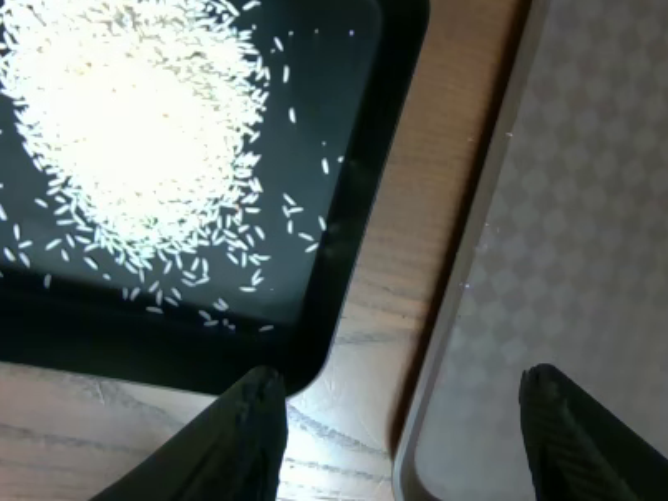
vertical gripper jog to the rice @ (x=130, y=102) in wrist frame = 1.3 cm up.
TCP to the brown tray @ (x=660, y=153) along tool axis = 19.4 cm.
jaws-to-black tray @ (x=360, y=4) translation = 1.6 cm to the left / 4.7 cm up / 17.7 cm forward.
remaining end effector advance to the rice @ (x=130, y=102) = 14.5 cm.
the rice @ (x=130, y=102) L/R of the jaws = Left.
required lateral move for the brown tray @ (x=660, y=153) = Right.
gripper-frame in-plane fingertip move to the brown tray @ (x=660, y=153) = 13.8 cm to the right / 2.8 cm down.
